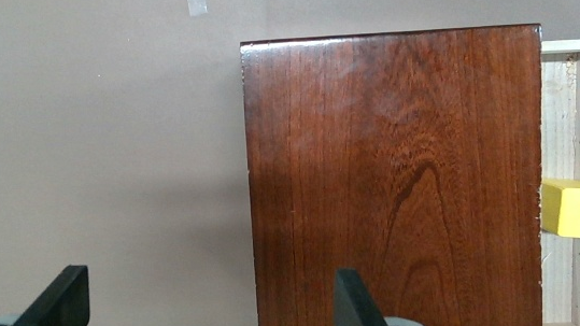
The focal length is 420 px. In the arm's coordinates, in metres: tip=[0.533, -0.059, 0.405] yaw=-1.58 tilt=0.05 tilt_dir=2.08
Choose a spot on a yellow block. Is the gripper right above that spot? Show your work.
Yellow block: pixel (560, 193)
Spot straight below the gripper: (243, 132)
Gap right in the picture ≈ 0.310 m
Gap up in the picture ≈ -0.042 m
Picture right, in the arm's axes = (cos(yaw), sin(yaw)) = (cos(-1.58), sin(-1.58)) = (-0.009, -1.000)
Picture up, in the arm's axes = (-sin(yaw), cos(yaw)) = (1.000, -0.009)
Move = gap right × picture right + gap up × picture up = 0.310 × (-0.009, -1.000) + (-0.042) × (1.000, -0.009) = (-0.045, -0.310) m
Target = tip + move = (0.533, -0.059) + (-0.045, -0.310) = (0.488, -0.369) m
Length of the move = √((-0.045)² + (-0.310)²) = 0.313 m
Lined up (within 0.02 m)? 0.313 ≥ 0.02, so no
